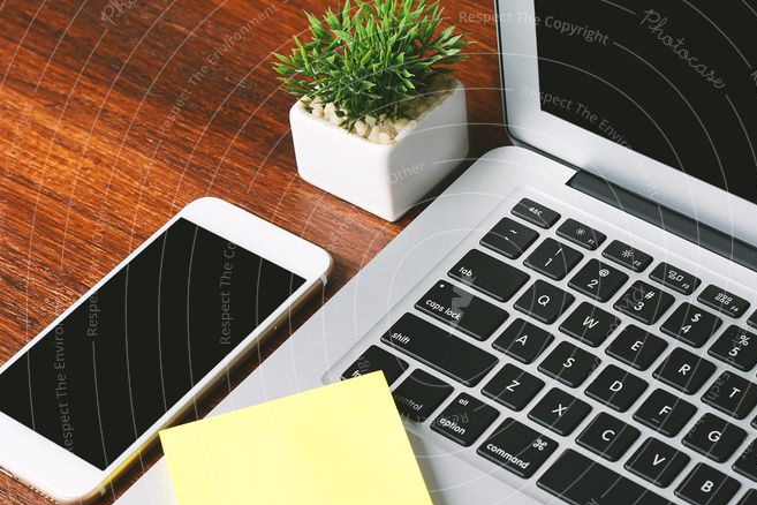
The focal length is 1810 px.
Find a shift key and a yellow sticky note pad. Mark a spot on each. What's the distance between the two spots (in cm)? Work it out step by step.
Shift key: pixel (439, 349), depth: about 61.9 cm
Yellow sticky note pad: pixel (303, 499), depth: about 58.2 cm
Difference in the image plane: about 6.4 cm
Depth difference = 61.9 - 58.2 = 3.7 cm
Distance = sqrt(difference in the image plane^2 + depth difference^2) = sqrt(6.4^2 + 3.7^2) = 7.4 cm
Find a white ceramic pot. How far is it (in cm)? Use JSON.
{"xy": [381, 163], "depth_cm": 65.5}
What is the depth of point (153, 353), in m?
0.628
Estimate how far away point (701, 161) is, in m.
0.638
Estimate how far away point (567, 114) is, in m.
0.663
